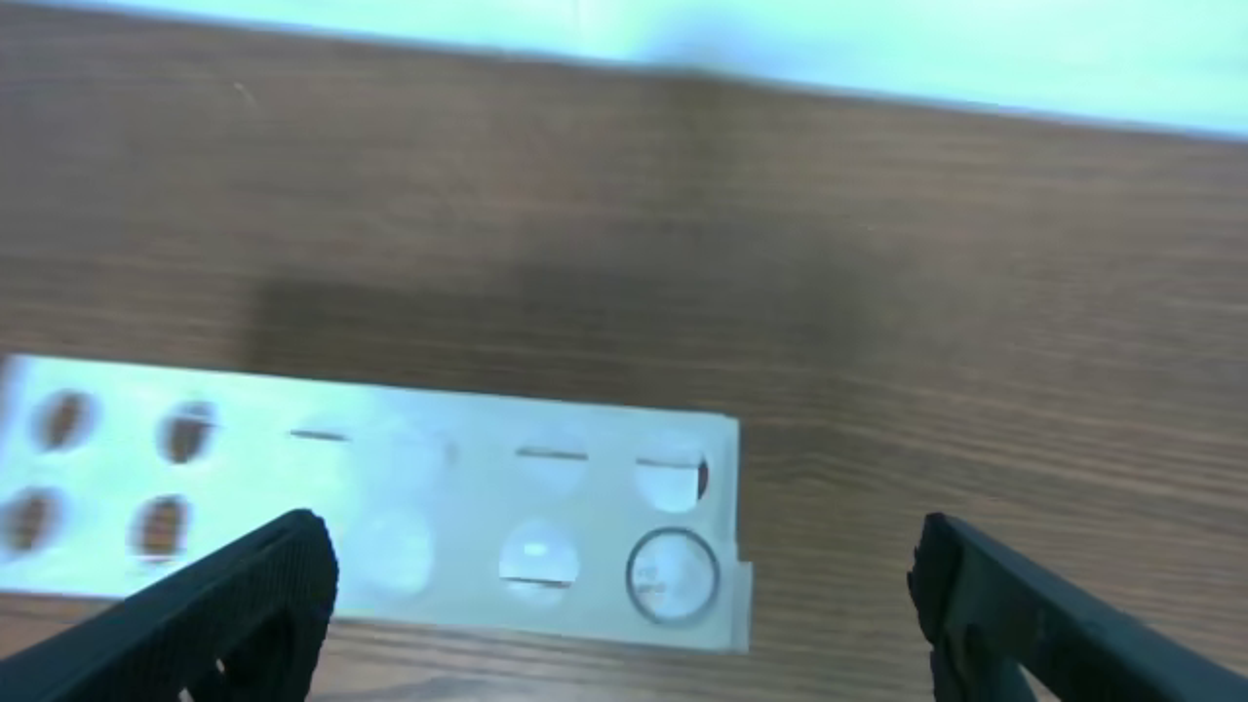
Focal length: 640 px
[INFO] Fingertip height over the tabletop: 13.0 cm
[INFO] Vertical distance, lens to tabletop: 23.4 cm
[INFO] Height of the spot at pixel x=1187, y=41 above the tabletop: 3.4 cm
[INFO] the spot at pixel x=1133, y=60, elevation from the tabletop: 2.1 cm
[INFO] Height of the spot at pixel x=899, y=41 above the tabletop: 1.7 cm
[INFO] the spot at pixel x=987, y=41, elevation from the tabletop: 2.3 cm
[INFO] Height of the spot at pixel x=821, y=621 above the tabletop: 0.0 cm
